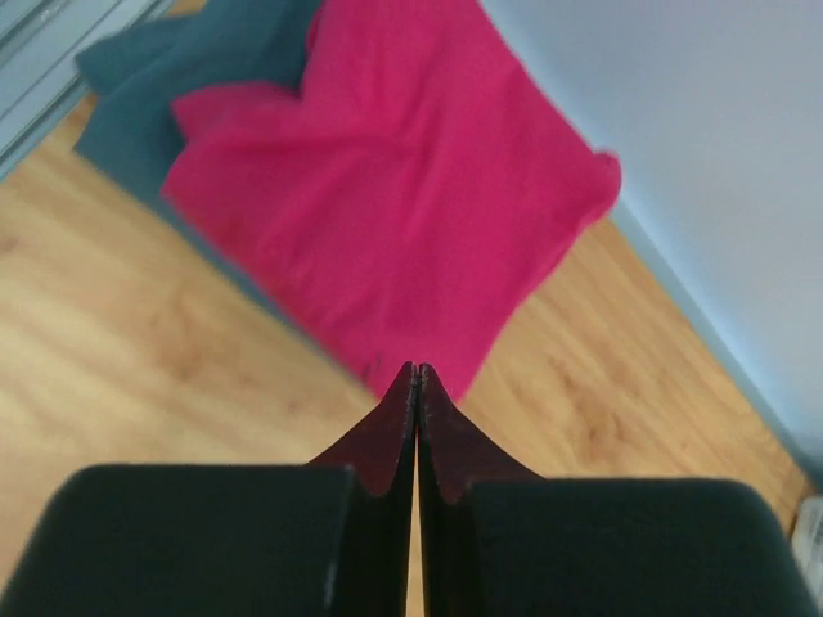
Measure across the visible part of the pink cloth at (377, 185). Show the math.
Physical size: about 18.7 cm
Endpoints: (272, 296), (507, 49)
Size in the image = sqrt((507 - 272)^2 + (296 - 49)^2) = 341 px
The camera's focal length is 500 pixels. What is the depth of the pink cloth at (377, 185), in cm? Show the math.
Distance from the camera = focal length * physical size / size in the image = 500 * 18.7 / 341 = 27.4 cm
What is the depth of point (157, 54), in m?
0.22
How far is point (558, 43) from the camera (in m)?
0.34
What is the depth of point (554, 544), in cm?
3.1
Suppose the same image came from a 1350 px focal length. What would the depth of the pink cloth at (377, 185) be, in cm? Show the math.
Distance from the camera = focal length * physical size / size in the image = 1350 * 18.7 / 341 = 74.0 cm
